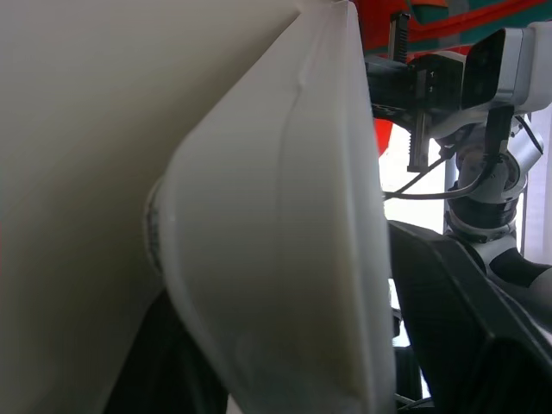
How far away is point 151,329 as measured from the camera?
64mm

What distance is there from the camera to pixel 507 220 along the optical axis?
0.327 m

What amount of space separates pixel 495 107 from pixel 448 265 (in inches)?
7.53

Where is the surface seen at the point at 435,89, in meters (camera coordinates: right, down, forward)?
(0.106, -0.079, 0.223)

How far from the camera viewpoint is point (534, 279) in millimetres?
315

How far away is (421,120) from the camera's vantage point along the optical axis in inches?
9.06

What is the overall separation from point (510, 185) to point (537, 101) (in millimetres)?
130

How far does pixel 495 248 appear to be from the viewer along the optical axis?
1.113ft

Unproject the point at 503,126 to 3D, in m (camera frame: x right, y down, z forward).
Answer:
(0.141, -0.051, 0.208)

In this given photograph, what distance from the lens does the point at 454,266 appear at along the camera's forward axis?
0.066 metres

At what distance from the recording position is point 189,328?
59mm

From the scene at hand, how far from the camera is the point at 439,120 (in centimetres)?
24.0

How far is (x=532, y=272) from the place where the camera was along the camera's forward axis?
31.9 centimetres

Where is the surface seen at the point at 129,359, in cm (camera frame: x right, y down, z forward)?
(-2.7, 2.8, 6.2)
